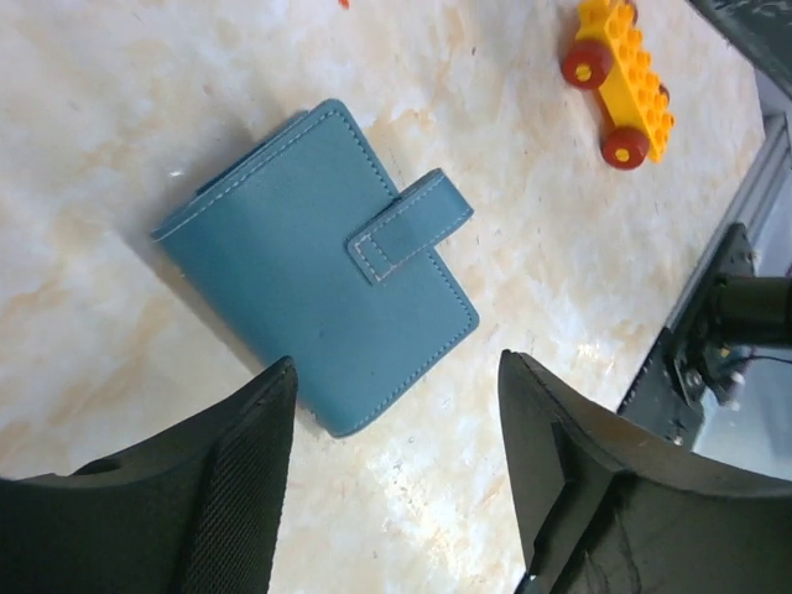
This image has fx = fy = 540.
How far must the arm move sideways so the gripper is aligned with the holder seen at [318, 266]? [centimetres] Estimate: 3.0cm left.
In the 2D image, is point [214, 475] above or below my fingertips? Point [214, 475] appears below the fingertips in the 2D image.
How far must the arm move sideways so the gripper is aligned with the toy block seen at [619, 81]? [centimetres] Estimate: 12.9cm right.
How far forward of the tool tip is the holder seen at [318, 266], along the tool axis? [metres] Estimated 0.043m.
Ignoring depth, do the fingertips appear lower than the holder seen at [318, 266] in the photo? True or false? True.
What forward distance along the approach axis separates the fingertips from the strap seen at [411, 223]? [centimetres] Still 6.2cm.
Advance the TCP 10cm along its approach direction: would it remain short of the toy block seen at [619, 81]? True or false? true
